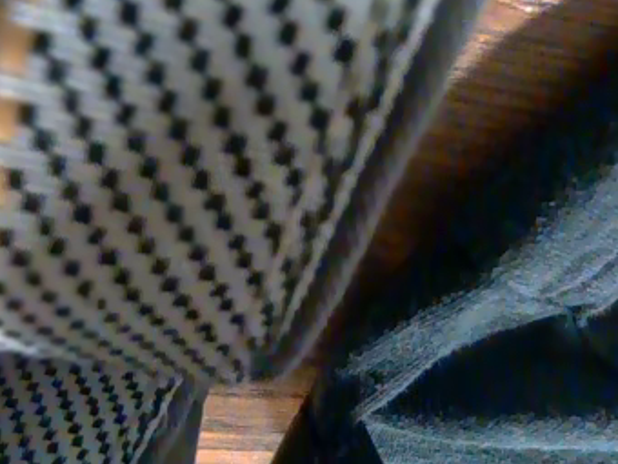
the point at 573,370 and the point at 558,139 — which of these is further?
the point at 573,370

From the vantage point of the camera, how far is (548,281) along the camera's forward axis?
8.3 cm

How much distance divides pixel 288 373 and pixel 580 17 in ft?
0.197

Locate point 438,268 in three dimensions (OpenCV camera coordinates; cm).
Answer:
(1.8, 0.5, 8.2)

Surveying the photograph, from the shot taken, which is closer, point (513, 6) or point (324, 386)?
point (513, 6)

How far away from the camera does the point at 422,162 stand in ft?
0.244

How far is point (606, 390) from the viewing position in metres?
0.095

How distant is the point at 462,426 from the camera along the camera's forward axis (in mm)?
96

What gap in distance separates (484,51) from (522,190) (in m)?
0.019

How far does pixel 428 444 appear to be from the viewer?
0.098 meters

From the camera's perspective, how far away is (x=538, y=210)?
0.248 ft

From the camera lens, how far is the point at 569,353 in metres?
0.094

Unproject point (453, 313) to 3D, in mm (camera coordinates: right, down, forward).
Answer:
(20, 12, 83)

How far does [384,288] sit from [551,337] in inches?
1.24

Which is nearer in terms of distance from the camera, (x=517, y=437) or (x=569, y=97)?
(x=569, y=97)

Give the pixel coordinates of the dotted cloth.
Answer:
(168, 141)

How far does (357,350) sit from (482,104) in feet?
0.128

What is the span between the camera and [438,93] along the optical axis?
0.228 feet
